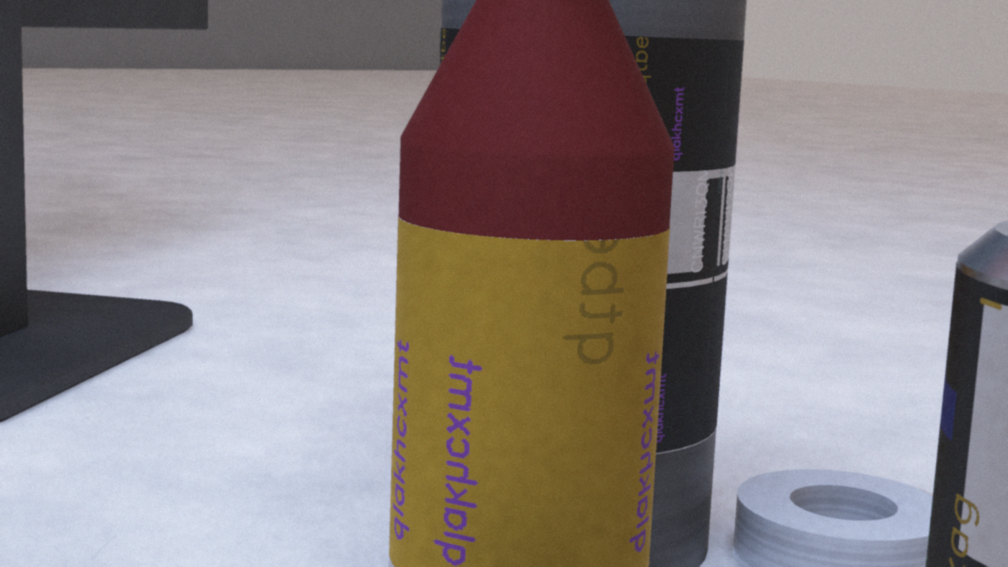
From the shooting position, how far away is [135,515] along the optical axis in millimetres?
438

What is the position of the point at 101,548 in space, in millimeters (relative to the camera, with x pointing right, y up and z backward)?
(-119, -78, -410)

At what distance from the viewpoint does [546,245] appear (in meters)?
0.299

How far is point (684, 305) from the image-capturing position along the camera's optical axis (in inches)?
15.19

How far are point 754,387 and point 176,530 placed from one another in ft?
0.974

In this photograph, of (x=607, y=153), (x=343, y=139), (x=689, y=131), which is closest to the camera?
(x=607, y=153)

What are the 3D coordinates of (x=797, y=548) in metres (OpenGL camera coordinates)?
(0.083, -0.076, -0.396)

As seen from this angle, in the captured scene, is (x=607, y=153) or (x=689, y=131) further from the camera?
(x=689, y=131)

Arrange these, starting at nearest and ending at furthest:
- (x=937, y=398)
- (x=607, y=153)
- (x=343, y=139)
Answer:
(x=607, y=153)
(x=937, y=398)
(x=343, y=139)

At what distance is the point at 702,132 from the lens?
379 millimetres

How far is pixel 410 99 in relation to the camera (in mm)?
2891

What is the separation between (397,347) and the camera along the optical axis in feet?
1.071

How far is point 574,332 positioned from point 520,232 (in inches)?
0.99

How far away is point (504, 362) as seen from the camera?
304 millimetres

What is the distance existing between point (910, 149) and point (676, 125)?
1.818 meters

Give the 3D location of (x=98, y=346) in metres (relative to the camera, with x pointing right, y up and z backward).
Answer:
(-0.179, -0.028, -0.614)

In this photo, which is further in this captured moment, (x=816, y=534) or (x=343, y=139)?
(x=343, y=139)

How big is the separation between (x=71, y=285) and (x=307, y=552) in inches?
17.24

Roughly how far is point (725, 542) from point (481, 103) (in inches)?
7.65

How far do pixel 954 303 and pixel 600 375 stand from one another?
0.467 feet

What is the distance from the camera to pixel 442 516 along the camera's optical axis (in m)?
0.316

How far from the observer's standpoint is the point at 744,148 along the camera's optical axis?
1978 millimetres

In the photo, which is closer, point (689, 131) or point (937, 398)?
point (689, 131)
